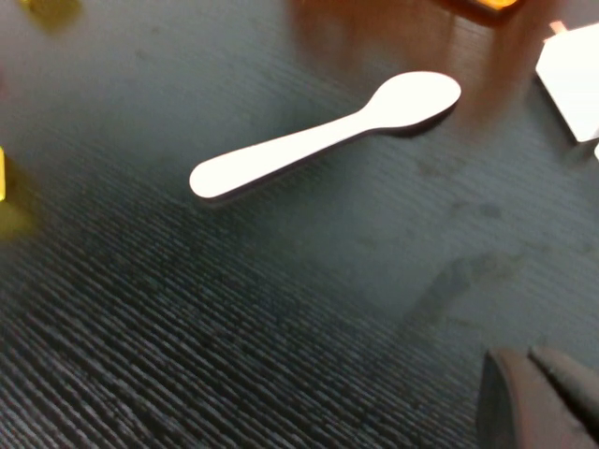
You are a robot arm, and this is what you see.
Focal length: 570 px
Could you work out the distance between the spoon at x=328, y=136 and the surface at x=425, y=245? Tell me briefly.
Around 8.5cm.
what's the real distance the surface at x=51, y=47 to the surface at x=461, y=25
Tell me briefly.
Estimated: 26.0cm.
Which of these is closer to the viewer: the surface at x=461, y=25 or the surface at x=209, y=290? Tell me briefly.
Closer: the surface at x=209, y=290
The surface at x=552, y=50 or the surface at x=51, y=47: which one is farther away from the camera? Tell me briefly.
the surface at x=51, y=47
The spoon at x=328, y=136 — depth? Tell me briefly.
I'd estimate 32.2cm.
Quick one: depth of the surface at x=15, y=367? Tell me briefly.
About 27.3cm from the camera.
